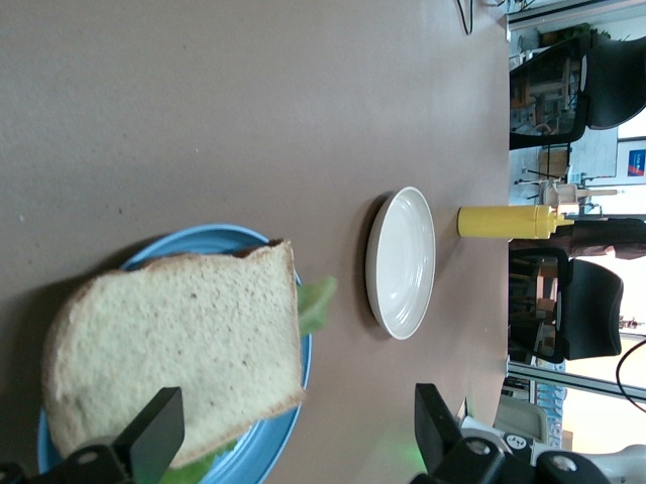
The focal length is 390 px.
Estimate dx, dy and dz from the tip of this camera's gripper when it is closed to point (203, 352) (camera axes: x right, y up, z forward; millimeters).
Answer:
(-57, 4, 49)

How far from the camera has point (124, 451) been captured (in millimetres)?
112

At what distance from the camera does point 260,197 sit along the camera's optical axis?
32.0 centimetres

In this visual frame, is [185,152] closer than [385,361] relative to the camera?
Yes

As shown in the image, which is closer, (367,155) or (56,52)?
(56,52)

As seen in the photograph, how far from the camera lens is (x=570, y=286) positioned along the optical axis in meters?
1.588

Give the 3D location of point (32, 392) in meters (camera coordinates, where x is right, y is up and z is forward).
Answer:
(-0.147, -0.073, 0.194)

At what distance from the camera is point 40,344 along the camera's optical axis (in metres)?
0.196

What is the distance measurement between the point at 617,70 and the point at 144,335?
6.428ft

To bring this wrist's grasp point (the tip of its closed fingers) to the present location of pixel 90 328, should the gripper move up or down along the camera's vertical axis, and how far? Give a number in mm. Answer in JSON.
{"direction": "up", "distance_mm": 26}

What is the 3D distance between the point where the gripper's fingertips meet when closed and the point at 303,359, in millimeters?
180

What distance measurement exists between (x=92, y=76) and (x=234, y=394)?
0.193 meters

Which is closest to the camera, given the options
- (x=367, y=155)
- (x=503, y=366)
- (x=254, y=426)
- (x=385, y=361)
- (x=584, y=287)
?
(x=254, y=426)

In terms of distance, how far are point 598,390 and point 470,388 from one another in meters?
0.808

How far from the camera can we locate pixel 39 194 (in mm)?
191

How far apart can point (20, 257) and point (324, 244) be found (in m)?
0.257

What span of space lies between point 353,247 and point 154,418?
13.38 inches

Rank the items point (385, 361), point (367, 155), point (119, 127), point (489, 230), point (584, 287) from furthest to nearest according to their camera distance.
point (584, 287), point (489, 230), point (385, 361), point (367, 155), point (119, 127)

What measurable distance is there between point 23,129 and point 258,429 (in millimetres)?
249

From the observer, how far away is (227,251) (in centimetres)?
27.9

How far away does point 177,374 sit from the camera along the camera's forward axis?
0.662ft

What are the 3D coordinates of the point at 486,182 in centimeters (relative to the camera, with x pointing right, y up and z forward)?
(41.8, 16.9, 101.9)

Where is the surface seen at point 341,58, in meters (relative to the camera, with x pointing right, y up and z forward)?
(0.016, 0.199, 0.414)

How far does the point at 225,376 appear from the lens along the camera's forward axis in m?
0.221

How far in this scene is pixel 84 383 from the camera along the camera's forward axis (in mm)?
170

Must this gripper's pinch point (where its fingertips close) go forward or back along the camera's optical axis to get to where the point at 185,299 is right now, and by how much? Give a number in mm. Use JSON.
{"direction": "forward", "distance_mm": 45}

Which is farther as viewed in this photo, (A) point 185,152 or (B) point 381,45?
(B) point 381,45
